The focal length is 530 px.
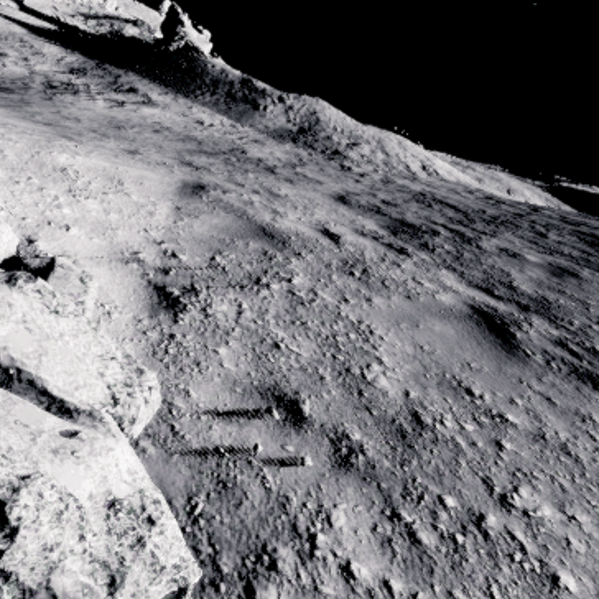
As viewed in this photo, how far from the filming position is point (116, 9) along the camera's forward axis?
5114cm

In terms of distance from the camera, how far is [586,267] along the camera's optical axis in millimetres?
9394

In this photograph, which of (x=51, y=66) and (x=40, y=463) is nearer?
(x=40, y=463)

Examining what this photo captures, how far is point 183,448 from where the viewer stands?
2618 mm

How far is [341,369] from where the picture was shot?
12.1ft

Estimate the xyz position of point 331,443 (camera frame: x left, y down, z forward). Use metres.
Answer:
(-0.16, 0.73, 2.96)

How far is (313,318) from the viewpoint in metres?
4.28

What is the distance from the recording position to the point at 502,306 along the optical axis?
19.7ft

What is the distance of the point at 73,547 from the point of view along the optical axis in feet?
5.44

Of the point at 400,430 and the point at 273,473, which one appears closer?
the point at 273,473

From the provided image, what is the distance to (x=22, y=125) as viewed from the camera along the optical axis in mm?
7250

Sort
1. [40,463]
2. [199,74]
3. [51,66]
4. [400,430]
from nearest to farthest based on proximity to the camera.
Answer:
1. [40,463]
2. [400,430]
3. [51,66]
4. [199,74]

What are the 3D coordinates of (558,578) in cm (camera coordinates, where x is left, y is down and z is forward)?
(-112, 118, 258)

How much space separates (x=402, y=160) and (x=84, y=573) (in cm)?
2726

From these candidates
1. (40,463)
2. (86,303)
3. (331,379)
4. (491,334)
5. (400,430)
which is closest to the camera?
(40,463)

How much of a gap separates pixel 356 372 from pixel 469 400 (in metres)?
0.79

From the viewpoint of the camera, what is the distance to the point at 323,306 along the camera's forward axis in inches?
178

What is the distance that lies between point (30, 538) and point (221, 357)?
6.21 ft

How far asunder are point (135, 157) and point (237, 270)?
4.45 m

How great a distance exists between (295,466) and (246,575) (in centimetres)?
65

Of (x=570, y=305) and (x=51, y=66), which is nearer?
(x=570, y=305)

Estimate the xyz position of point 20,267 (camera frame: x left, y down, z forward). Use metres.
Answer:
(1.79, -0.22, 3.30)

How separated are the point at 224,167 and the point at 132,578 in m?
9.47
